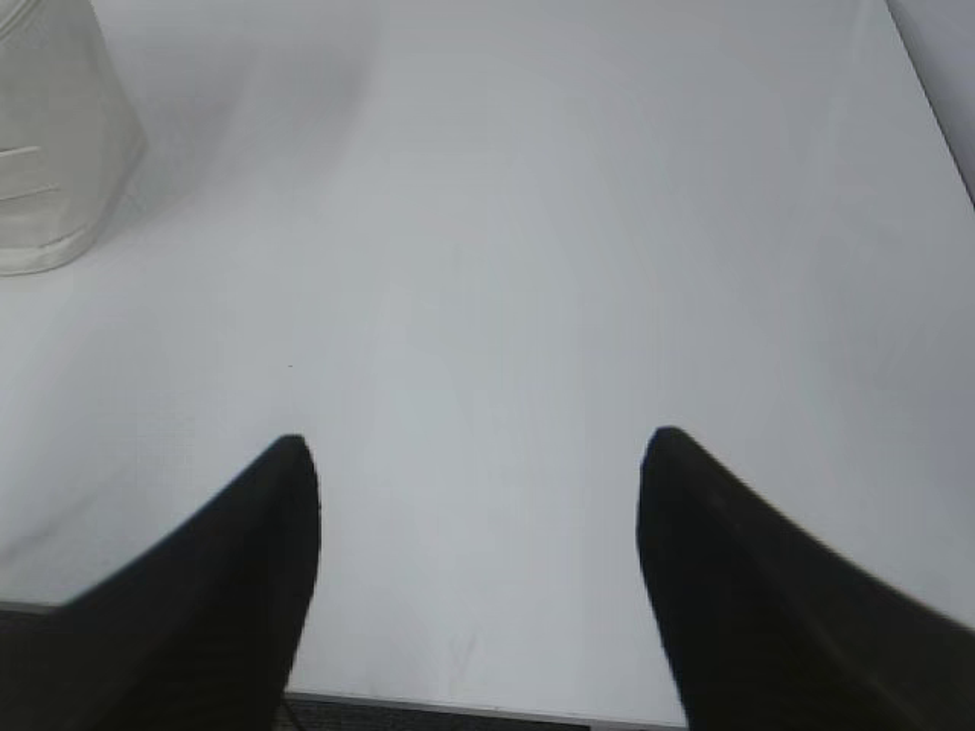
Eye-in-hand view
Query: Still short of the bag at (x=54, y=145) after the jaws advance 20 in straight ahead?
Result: nope
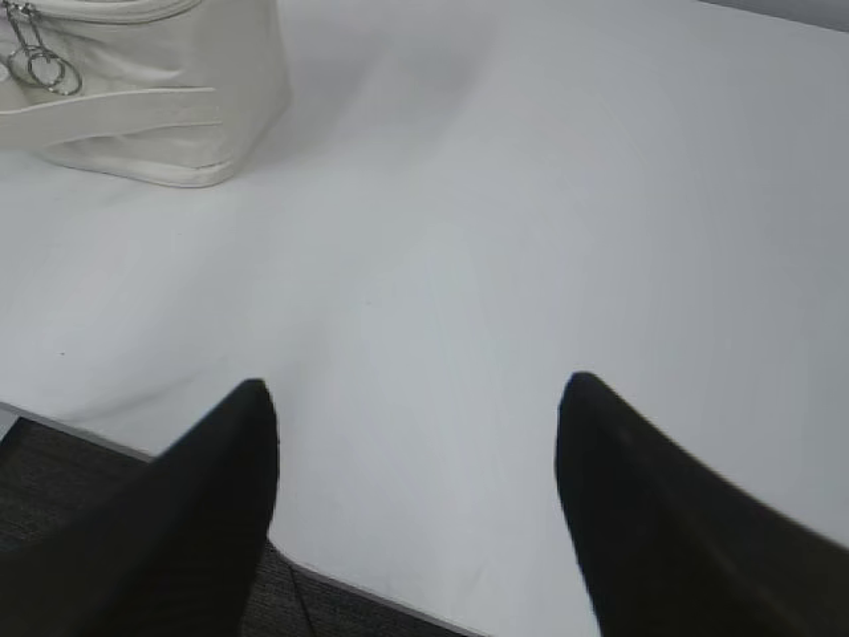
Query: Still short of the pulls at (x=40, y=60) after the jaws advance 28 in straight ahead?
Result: nope
